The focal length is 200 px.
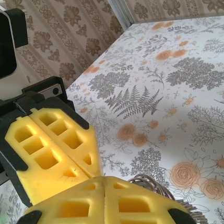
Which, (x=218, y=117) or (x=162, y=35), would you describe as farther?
(x=162, y=35)

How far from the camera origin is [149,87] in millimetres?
471

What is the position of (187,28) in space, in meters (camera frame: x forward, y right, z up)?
(0.553, 0.204, 0.225)

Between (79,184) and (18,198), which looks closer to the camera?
(79,184)

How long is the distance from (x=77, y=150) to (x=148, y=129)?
0.956ft

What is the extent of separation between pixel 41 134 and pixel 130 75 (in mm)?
451

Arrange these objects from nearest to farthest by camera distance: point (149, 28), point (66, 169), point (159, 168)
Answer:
point (66, 169) < point (159, 168) < point (149, 28)

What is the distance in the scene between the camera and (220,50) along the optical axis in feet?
1.414

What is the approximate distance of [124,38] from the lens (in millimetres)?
730

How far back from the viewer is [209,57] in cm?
43.4

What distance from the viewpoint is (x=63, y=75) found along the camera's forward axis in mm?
755

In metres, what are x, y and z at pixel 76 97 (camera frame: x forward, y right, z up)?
(0.621, -0.109, 0.045)

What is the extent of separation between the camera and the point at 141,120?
413 millimetres

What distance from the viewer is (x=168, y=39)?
568 mm

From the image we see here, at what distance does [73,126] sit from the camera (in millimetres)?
123

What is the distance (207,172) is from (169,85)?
0.681 ft

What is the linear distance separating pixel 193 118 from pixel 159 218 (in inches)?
12.63

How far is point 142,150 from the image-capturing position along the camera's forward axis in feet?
1.196

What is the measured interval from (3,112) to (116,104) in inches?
14.58

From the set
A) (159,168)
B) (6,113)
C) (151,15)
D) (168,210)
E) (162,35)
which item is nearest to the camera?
(168,210)

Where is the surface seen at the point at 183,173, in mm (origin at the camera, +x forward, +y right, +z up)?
(301, 103, -88)

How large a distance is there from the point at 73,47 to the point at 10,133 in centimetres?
68.8

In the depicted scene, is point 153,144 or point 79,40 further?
point 79,40
